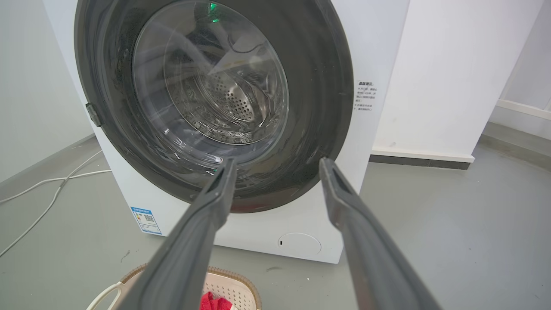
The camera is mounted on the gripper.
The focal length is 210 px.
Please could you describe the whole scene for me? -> A white front-loading washing machine with a dark round door ring stands on a grey floor, in front of pale walls. A beige perforated basket holding something red is partly visible at the bottom edge, and a pale cable runs along the floor on the left. Two grey gripper fingers reach up from the bottom of the view towards the machine.
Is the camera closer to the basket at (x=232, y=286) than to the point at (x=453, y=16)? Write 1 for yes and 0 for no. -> 1
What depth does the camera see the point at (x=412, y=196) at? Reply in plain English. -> It's roughly 32.9 inches from the lens.
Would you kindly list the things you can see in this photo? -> I can see a front-loading washing machine, a beige perforated basket with something red in it, a pale cable, two gripper fingers, a grey floor and white walls.
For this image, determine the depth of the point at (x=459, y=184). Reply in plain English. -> The point at (x=459, y=184) sits about 35.0 inches away.
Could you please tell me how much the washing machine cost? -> Sorry, the photo can't show that.
